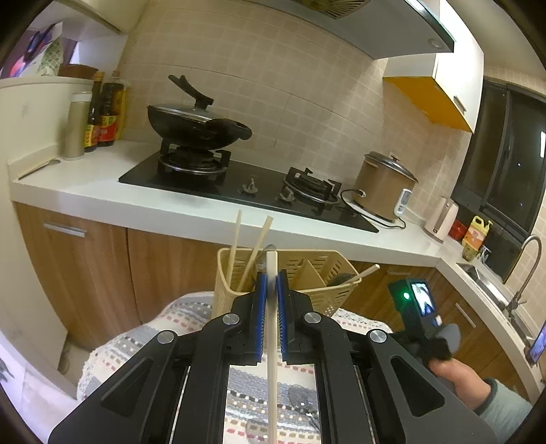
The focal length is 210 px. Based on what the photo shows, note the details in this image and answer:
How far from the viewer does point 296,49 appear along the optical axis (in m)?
0.67

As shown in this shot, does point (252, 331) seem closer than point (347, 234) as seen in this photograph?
Yes

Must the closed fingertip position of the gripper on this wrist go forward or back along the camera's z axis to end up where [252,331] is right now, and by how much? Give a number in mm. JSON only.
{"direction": "back", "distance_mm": 54}

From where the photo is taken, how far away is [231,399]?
0.20m

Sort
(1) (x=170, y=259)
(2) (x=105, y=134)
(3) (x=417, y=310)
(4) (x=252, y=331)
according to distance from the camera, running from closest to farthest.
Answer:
(4) (x=252, y=331), (3) (x=417, y=310), (1) (x=170, y=259), (2) (x=105, y=134)

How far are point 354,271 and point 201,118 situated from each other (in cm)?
44.1

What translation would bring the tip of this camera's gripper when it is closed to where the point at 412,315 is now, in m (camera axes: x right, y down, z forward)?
(0.157, 0.065, 0.050)

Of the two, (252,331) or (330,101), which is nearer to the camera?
(252,331)

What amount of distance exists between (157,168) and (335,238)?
482mm

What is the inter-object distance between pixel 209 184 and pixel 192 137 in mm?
132

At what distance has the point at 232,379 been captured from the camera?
22.3cm

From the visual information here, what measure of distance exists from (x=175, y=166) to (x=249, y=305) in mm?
531

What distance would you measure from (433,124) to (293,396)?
62.27 inches

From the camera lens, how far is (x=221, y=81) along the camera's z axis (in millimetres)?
696

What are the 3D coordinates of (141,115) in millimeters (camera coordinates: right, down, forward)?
(-563, -473, 674)

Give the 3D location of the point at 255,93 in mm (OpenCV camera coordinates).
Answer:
(-72, -560, 758)

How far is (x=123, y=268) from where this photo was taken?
0.38 metres

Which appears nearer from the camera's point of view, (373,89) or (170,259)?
(170,259)

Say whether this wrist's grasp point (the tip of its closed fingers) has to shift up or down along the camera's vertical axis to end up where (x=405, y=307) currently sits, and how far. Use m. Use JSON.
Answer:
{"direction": "down", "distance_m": 0.059}

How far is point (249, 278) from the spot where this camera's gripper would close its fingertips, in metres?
0.13

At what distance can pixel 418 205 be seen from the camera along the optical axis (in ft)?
3.63

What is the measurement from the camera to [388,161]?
72.1 cm

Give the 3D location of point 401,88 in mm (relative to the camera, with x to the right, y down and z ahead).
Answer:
(705, -755, 806)

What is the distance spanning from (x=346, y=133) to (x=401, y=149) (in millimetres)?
427

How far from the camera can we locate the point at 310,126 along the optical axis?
88.0cm

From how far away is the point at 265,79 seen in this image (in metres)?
0.73

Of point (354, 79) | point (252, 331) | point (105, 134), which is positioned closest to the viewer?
point (252, 331)
